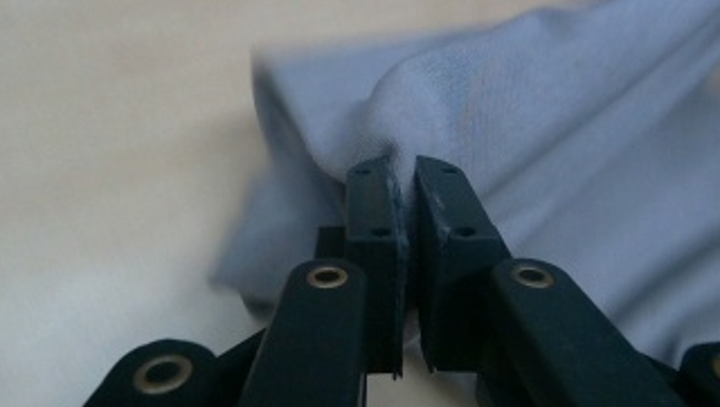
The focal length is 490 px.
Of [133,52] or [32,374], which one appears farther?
[133,52]

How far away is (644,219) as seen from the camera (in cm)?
18.9

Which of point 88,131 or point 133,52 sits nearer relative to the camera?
point 88,131

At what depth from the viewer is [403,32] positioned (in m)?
0.23

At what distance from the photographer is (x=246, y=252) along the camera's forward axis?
16.1 centimetres

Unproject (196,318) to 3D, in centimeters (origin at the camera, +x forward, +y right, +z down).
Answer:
(15.4, -5.1, 3.6)

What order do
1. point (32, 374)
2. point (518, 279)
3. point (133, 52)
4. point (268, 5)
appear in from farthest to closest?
point (268, 5)
point (133, 52)
point (32, 374)
point (518, 279)

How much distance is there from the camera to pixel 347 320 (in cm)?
6.4

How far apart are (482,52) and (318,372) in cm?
10.4

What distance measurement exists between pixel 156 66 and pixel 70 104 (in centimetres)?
3.7

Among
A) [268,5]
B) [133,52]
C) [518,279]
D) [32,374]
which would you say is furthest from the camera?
[268,5]

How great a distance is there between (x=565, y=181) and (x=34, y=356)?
0.613 ft

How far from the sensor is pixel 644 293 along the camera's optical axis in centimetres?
17.3

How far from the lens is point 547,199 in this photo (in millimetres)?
184

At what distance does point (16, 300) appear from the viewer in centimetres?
15.2

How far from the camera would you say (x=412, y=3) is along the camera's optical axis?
24.8cm

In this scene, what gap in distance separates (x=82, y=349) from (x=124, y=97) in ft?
0.33

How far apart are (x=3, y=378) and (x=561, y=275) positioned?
154 mm

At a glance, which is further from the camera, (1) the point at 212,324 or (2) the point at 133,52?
(2) the point at 133,52

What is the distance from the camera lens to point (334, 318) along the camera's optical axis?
65mm

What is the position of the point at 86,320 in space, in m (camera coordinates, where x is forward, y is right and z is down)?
(0.150, -0.084, 0.036)

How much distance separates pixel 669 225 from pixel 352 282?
167 millimetres

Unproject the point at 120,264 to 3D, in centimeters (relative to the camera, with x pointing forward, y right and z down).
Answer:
(16.0, -7.9, 2.0)
